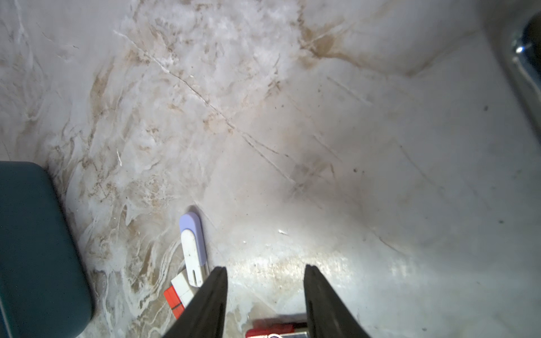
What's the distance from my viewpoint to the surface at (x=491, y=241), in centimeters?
Around 9 centimeters
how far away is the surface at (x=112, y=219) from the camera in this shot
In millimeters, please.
Around 211 millimeters
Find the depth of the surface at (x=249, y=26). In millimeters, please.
Around 134 millimeters
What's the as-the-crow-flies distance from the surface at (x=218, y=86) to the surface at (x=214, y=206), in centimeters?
Around 9 centimeters
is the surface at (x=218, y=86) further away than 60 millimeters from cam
Yep
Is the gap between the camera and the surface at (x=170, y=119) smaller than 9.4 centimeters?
Nope
